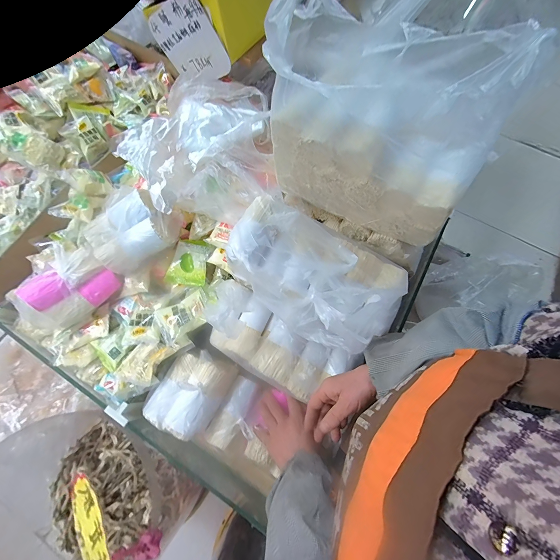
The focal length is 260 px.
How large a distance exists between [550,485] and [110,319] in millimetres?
664

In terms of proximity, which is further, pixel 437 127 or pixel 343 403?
pixel 343 403

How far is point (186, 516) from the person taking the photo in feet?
2.623

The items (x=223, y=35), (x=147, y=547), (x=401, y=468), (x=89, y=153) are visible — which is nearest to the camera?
(x=401, y=468)

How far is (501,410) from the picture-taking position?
0.682ft

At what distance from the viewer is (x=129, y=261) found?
1.724 feet

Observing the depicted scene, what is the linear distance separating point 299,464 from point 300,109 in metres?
0.548

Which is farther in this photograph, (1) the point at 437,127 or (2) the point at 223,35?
(2) the point at 223,35

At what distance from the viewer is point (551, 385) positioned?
7.28 inches

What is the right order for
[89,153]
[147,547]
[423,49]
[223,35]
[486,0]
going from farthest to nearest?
[486,0] → [89,153] → [223,35] → [147,547] → [423,49]

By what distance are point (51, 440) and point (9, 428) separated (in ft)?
0.518

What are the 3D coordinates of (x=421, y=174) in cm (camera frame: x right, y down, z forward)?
(18.8, -14.1, 33.2)

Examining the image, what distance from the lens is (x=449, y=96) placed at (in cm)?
23.7

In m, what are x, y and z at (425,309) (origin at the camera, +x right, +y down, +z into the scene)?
(0.586, 0.115, 1.028)

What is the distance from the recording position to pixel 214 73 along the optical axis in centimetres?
65.0

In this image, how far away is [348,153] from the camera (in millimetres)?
360

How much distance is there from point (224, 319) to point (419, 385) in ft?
0.839

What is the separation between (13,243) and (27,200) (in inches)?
4.38

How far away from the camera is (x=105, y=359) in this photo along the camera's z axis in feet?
1.755

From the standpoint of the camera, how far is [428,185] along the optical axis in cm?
34.3

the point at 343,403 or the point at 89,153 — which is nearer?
the point at 343,403

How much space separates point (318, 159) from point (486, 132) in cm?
21.4

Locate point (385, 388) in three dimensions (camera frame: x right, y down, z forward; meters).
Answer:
(0.144, 0.146, 0.355)
